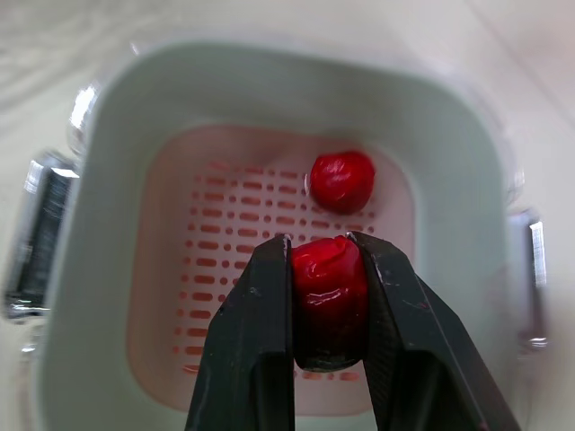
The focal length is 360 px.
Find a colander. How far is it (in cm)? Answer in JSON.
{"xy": [208, 132], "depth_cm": 18.4}
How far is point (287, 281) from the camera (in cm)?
6.9
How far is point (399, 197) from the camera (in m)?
0.185
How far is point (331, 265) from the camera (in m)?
0.076
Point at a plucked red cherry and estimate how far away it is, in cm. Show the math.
Pixel: (342, 175)
Endpoints: (310, 182), (373, 182)
Span in pixels = 373 − 310 = 63 px
True span ≈ 3.1 cm
Distance = focal length × true span ÷ span in pixels = 360 × 3.1 ÷ 63 = 17.7 cm
